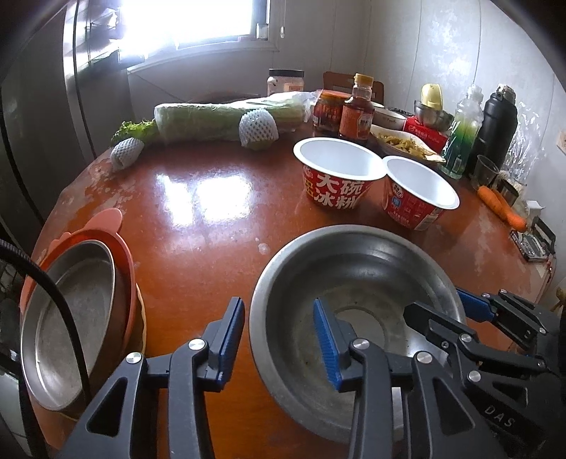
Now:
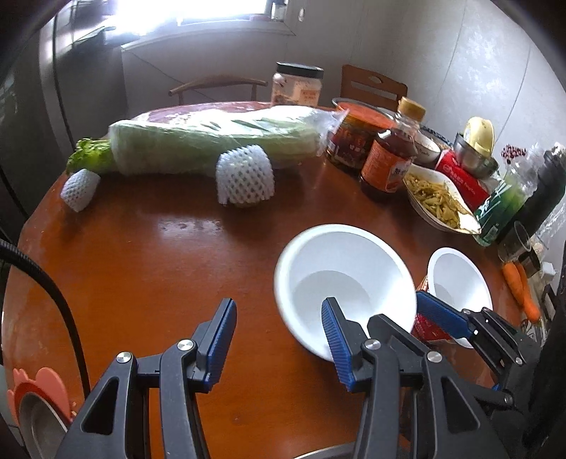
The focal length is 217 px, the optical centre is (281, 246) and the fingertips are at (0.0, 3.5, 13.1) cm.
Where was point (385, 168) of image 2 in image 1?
[353, 121]
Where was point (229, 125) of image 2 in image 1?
[244, 104]
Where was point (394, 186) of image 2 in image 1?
[363, 135]
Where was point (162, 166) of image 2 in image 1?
[195, 134]
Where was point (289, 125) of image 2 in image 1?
[284, 101]
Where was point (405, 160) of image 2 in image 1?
[366, 113]
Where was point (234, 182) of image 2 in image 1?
[252, 128]
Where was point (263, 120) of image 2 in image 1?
[265, 101]
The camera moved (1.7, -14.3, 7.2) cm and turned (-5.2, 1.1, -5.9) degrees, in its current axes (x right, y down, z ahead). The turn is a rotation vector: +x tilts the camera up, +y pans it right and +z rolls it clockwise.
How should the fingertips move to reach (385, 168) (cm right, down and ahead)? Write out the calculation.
In image 1: (353, 121)
Lens distortion: too large to triangulate
Estimated depth ≈ 24.6 cm
Right of the camera ≈ 13.5 cm
Down from the camera ≈ -10.0 cm
Offset = (right, down, depth) - fingertips = (13.5, -10.0, 24.6) - (0.0, 3.5, 13.1) = (13.5, -13.5, 11.5) cm
Would the fingertips close on that exact spot? no
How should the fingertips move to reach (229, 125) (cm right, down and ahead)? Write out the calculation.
In image 1: (244, 104)
Lens distortion: too large to triangulate
Estimated depth ≈ 23.1 cm
Right of the camera ≈ -6.3 cm
Down from the camera ≈ -14.8 cm
Offset = (right, down, depth) - fingertips = (-6.3, -14.8, 23.1) - (0.0, 3.5, 13.1) = (-6.3, -18.3, 10.0) cm
Would the fingertips close on that exact spot? no
